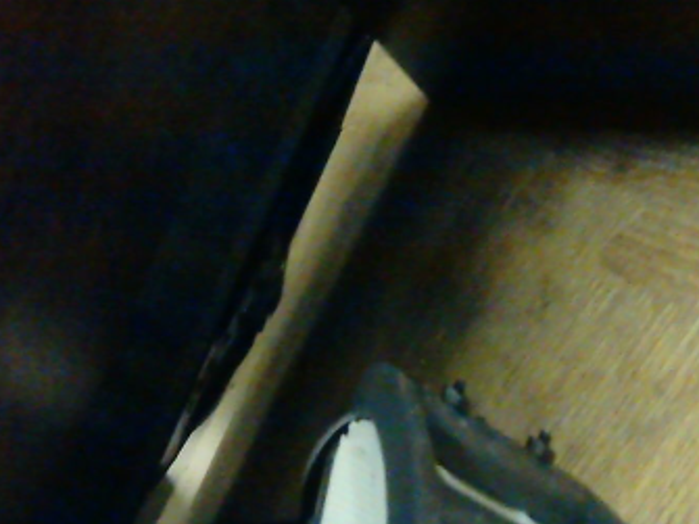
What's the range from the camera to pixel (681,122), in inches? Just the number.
5.9
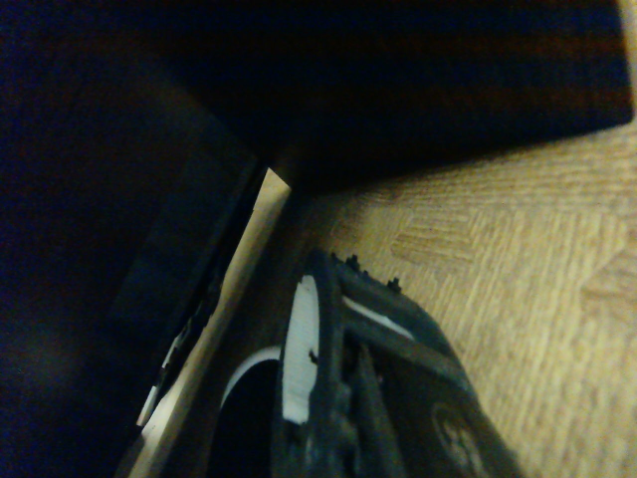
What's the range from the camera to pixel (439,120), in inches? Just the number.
3.5
